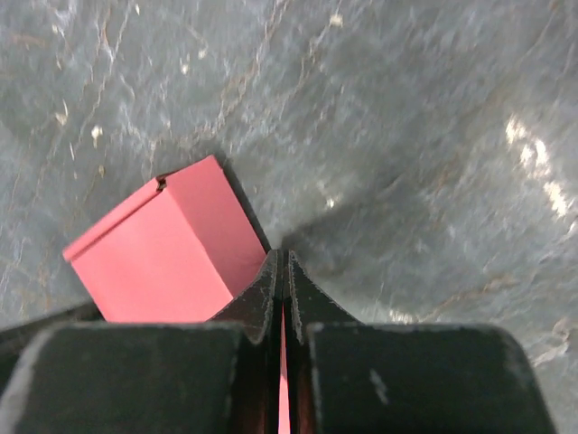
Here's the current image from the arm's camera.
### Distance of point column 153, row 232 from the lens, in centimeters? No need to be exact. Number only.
14

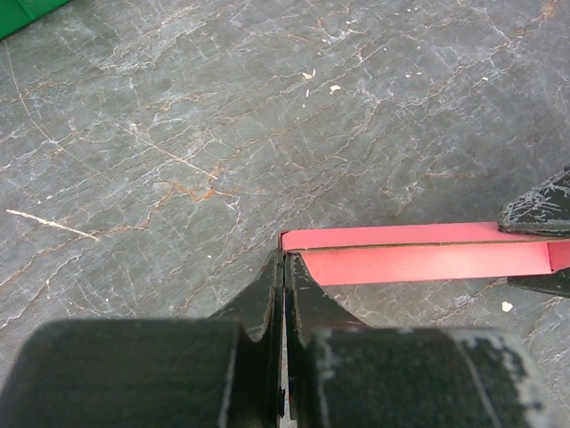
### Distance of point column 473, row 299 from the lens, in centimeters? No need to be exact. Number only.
23

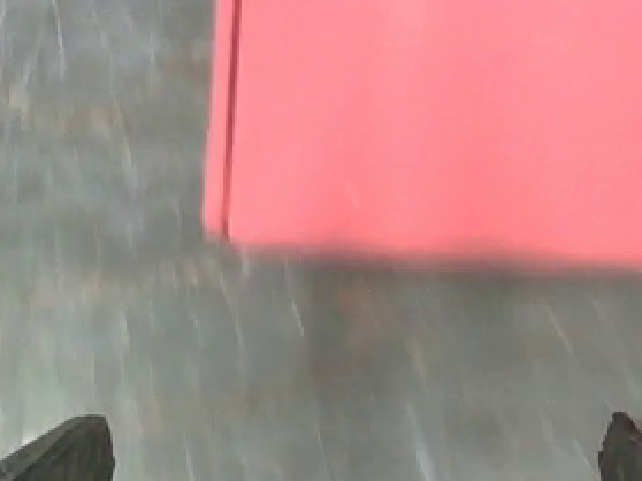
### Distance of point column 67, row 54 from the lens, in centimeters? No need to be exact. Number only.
28

